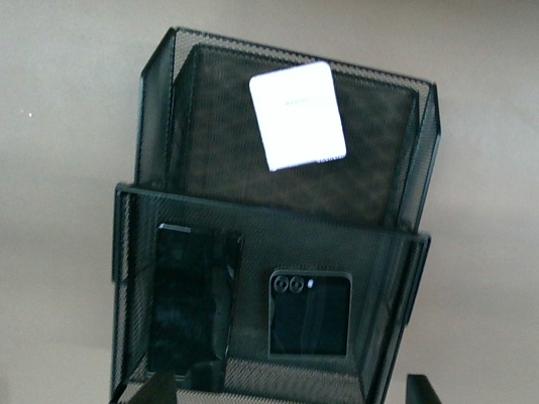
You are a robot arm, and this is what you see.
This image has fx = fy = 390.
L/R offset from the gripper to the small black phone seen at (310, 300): 0.4 centimetres to the right
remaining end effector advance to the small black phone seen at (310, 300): 17.4 centimetres
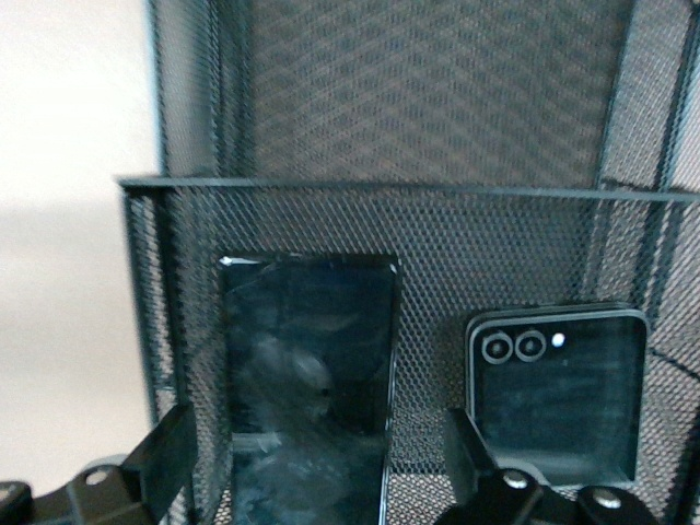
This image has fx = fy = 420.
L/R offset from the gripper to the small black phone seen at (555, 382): 9.2 centimetres to the right
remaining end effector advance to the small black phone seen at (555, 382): 0.5 centimetres
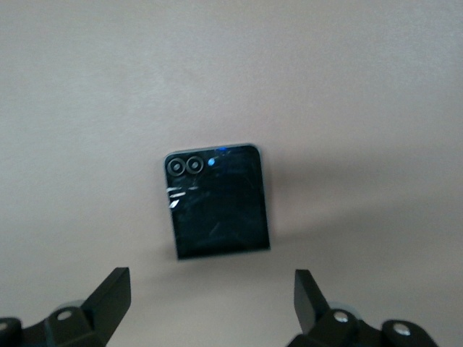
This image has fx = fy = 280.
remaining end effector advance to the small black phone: 5.5 centimetres
